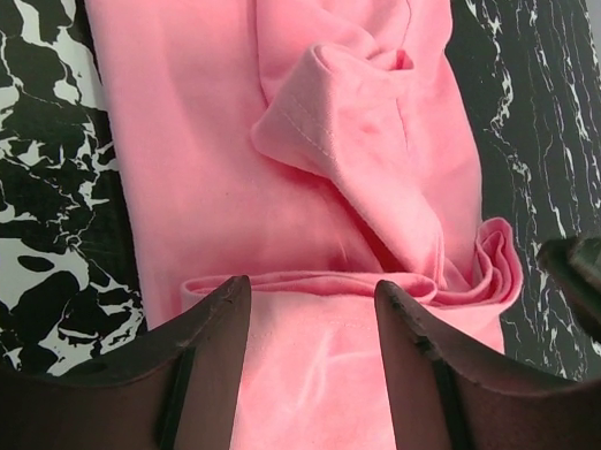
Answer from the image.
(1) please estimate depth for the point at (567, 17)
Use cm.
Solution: 46.7 centimeters from the camera.
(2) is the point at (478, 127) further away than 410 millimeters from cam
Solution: no
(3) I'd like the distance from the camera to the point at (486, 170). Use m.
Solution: 0.327 meters from the camera.
